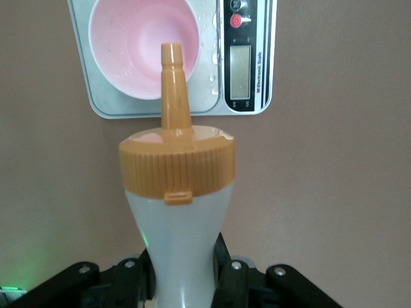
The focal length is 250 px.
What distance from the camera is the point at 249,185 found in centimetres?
33.7

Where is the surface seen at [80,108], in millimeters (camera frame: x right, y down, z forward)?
(-160, -59, 312)

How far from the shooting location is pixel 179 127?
0.104 m

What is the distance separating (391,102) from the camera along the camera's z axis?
284 mm

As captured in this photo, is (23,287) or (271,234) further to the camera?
(23,287)

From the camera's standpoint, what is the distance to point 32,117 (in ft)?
1.052

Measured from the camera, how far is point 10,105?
31.6 centimetres

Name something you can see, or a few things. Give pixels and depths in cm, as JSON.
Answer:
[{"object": "bottle", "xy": [177, 212], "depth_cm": 9.1}, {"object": "cup", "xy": [132, 45], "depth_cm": 21.2}]

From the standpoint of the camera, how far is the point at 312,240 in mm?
365

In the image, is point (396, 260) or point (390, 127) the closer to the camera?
point (390, 127)

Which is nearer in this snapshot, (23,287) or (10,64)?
(10,64)

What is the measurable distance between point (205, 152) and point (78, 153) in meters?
0.303

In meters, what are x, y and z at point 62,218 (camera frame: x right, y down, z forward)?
(-0.223, 0.097, 0.380)

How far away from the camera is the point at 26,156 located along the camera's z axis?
34.3 cm

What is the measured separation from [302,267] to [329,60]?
30.2 cm

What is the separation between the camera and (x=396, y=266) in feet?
1.223

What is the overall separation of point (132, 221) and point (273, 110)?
0.256 meters

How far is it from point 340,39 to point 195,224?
269mm
